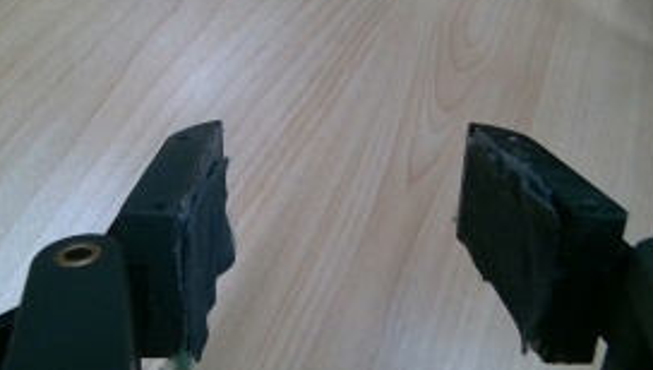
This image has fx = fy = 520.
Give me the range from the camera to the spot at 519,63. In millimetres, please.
288 millimetres.

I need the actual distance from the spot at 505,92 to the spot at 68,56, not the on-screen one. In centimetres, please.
20.9 centimetres.

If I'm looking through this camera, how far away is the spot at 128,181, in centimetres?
18.2 centimetres.

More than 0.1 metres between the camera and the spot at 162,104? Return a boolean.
True

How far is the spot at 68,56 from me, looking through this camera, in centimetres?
19.3 centimetres.

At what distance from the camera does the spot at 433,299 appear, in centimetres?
20.8 centimetres.

